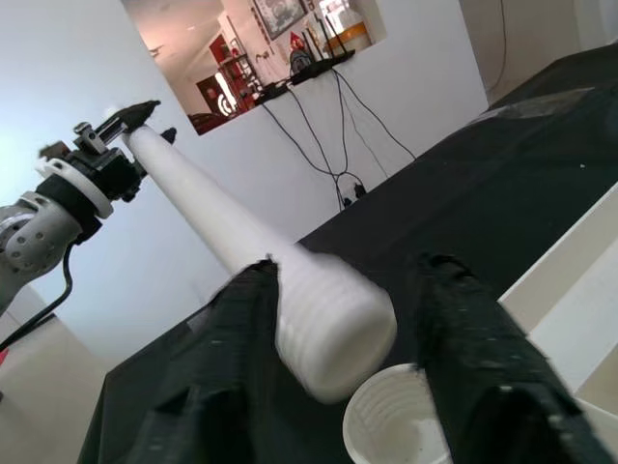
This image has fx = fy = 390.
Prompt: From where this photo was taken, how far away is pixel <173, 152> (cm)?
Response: 27.9 cm

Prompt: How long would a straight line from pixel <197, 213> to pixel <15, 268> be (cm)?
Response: 15.2 cm

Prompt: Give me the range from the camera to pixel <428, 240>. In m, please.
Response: 0.363 m

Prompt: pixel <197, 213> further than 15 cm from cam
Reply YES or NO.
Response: YES

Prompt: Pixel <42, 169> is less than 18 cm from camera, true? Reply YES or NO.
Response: NO

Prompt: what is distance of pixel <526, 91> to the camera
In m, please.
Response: 0.630 m

